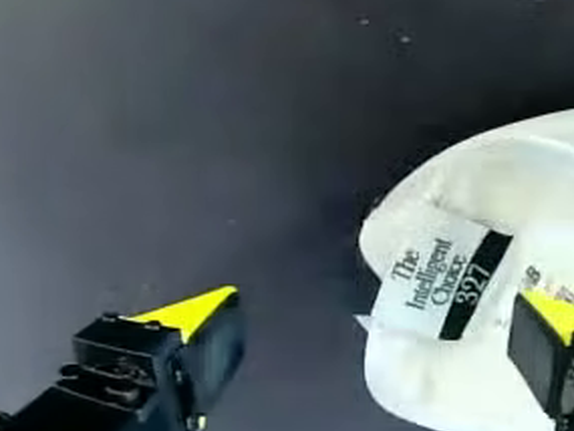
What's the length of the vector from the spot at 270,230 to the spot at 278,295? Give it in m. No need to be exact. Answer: Estimated: 0.03m.
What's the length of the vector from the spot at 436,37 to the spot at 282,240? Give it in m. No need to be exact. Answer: Estimated: 0.10m.
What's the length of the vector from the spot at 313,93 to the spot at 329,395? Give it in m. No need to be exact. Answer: Estimated: 0.16m.
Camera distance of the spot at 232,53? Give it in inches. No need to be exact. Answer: 6in from the camera.
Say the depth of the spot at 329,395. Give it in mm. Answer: 215mm or so.
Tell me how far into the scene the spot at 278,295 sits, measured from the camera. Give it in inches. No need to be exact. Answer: Its depth is about 8in.
